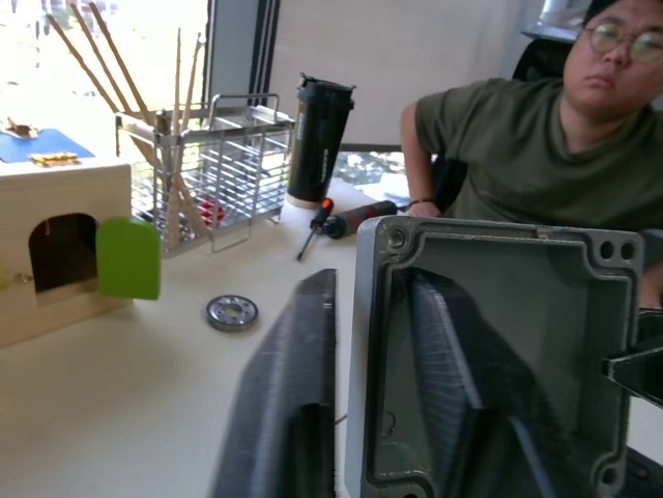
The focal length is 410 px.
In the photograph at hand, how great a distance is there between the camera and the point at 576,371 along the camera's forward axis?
0.122 metres

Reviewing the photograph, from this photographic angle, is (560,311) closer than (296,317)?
No

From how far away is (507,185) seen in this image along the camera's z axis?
843mm

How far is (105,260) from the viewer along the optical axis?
315 mm

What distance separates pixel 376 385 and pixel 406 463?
22 mm

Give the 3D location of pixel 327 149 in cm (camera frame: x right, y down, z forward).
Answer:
(-0.8, -13.8, 57.6)

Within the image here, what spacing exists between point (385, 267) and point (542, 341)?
0.060m

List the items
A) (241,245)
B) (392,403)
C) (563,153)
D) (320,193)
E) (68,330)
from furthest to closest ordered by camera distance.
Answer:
(563,153), (320,193), (241,245), (68,330), (392,403)

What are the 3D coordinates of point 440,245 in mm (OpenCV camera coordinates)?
(28, -1, 107)

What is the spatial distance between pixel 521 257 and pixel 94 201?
11.90 inches

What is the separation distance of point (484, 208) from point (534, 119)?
0.202 m

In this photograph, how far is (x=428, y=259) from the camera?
108mm

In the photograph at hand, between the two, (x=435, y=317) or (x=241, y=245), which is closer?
(x=435, y=317)

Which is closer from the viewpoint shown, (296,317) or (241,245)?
(296,317)

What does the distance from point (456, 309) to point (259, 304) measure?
34.3 cm

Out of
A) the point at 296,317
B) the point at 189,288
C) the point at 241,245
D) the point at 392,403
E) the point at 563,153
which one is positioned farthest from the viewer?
the point at 563,153

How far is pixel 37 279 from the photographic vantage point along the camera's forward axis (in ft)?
1.025

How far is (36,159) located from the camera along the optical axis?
0.280 metres

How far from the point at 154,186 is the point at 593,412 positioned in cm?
38.1

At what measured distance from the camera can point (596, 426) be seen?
11.9 cm

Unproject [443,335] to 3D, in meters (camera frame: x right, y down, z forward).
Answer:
(0.019, 0.015, 0.070)

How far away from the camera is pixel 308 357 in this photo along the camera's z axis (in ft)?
0.210

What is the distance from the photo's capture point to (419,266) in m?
0.109
